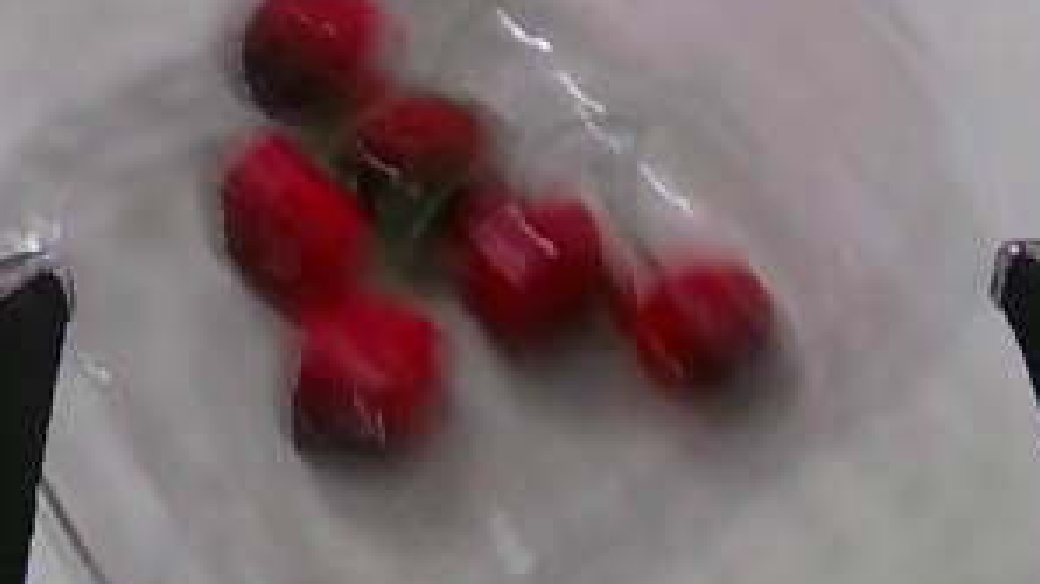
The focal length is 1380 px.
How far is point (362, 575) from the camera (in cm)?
24.0
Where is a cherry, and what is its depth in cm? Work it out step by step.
Pixel: (369, 354)
Edges: (364, 453), (375, 299)
Size in the image = √((375 − 364)² + (453 − 299)²) = 154 px
Real size ≈ 2.7 cm
Distance = focal length × real size / size in the image = 1380 × 2.7 / 154 = 24.2 cm
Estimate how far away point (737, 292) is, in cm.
25.6
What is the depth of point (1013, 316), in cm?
10.0
